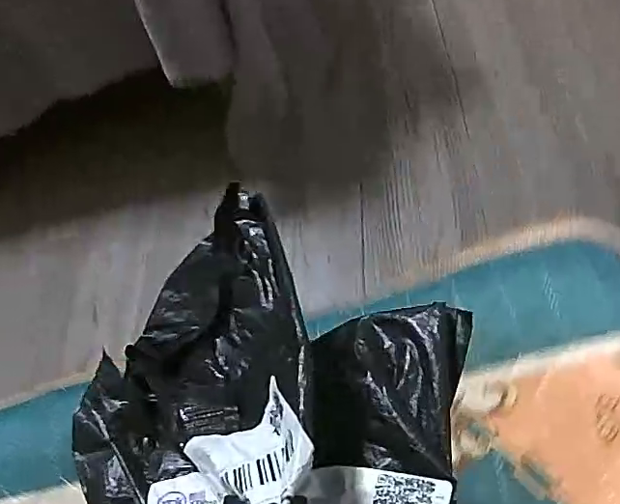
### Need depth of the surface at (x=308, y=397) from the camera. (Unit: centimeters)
11.6

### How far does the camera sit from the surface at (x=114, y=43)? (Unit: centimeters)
56.0

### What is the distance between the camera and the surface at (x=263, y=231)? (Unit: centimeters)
15.5

